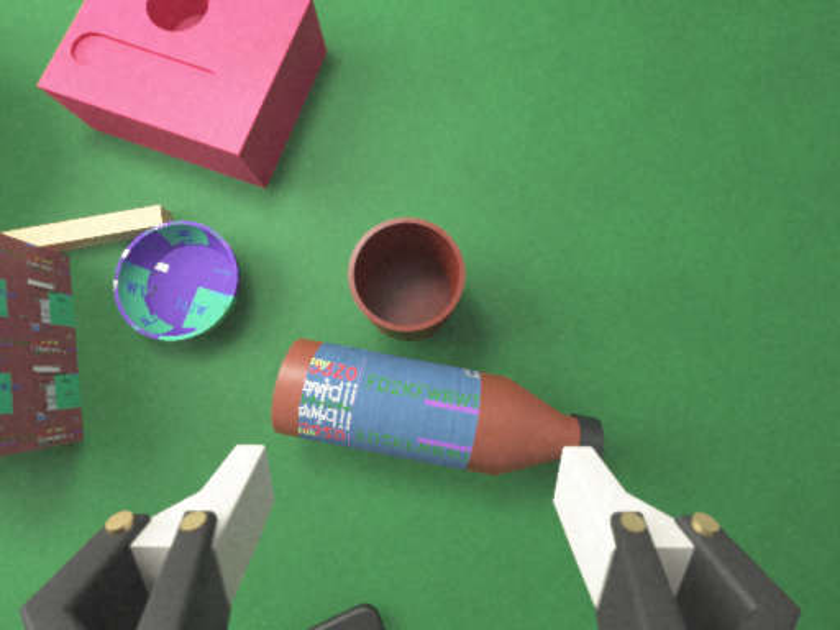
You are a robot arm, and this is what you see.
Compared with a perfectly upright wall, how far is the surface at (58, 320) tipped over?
0°
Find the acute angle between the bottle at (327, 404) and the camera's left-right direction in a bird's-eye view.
11°
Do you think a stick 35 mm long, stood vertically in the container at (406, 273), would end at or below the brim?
yes
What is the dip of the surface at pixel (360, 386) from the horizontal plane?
17°
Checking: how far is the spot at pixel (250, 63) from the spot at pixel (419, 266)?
170 mm
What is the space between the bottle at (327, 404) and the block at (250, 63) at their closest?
120 mm
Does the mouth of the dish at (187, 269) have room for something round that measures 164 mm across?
no
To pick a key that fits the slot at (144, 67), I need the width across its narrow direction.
25 mm
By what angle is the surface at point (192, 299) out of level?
0°
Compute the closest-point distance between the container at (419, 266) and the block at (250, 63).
100 mm
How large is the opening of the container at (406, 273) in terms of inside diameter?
59 mm
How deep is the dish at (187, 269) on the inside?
19 mm
